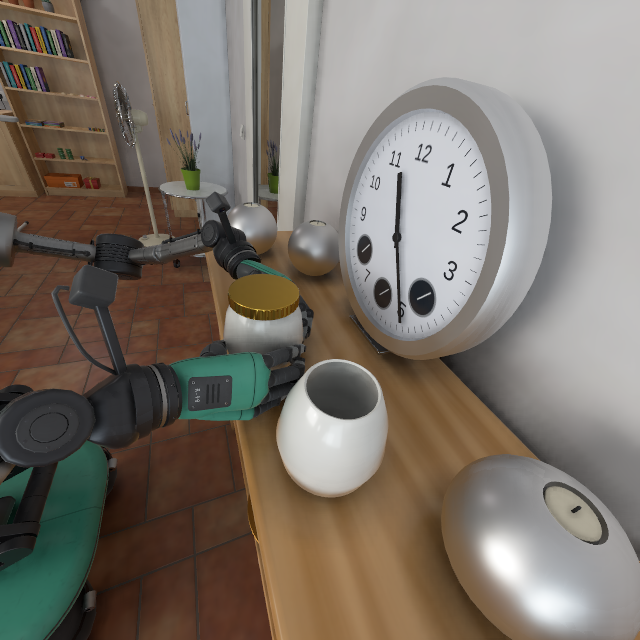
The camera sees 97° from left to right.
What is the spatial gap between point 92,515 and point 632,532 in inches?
42.70

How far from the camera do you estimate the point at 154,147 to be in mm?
3745

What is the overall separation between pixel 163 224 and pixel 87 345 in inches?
78.69

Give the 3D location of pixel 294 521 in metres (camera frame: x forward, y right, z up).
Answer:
(0.267, -0.024, -0.190)

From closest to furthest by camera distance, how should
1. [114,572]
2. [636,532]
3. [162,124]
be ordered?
[636,532]
[114,572]
[162,124]

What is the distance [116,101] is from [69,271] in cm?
132.1

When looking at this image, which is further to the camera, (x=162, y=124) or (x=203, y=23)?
(x=162, y=124)

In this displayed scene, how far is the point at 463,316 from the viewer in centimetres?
31.3

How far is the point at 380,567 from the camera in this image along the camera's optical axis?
24.8 centimetres

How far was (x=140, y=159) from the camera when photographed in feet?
7.69

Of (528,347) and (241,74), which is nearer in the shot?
(528,347)

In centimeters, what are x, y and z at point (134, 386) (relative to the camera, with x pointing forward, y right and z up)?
(22.9, -15.0, -5.4)

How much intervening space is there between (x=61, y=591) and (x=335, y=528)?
0.82 meters

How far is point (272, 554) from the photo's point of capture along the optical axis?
0.25m

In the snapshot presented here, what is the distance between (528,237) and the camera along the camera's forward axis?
0.26 meters

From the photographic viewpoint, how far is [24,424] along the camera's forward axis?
0.18m

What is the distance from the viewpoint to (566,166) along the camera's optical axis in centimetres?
31.1

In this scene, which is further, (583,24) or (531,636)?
(583,24)

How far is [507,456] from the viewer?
0.24 m

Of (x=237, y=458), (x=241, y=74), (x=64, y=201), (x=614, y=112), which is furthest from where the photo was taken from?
(x=64, y=201)

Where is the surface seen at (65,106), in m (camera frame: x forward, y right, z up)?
(3.223, -2.886, 2.421)

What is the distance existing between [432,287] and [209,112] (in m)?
2.60

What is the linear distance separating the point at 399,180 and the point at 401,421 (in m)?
0.32
